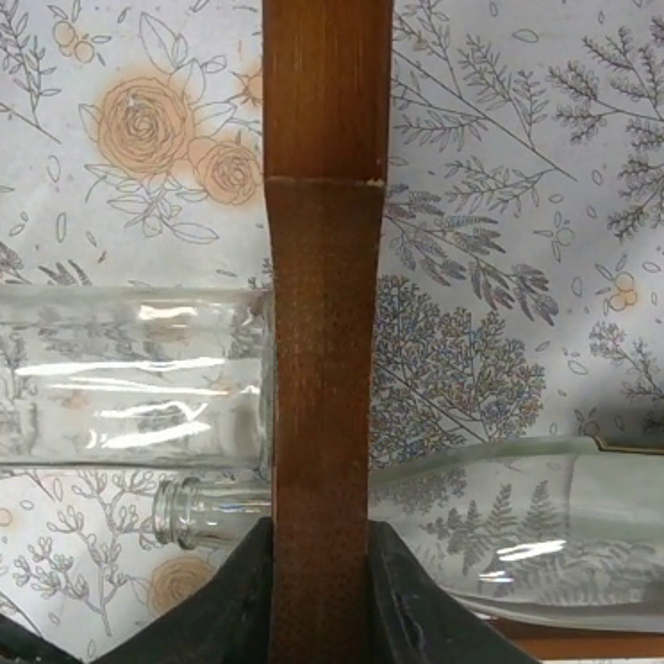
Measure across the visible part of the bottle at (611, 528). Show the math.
Physical span ≈ 8.2 cm
Edges: (608, 629), (615, 443)
Span in pixels = √((615 − 608)² + (629 − 443)²) = 186 px
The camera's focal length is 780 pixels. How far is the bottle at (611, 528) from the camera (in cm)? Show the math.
Depth = focal length × physical span / span in pixels = 780 × 8.2 / 186 = 34.4 cm
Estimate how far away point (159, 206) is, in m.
0.342
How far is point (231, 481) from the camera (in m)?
0.370
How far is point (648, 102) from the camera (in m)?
0.345
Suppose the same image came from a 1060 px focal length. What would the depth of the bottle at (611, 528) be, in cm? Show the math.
Depth = focal length × physical span / span in pixels = 1060 × 8.2 / 186 = 46.7 cm
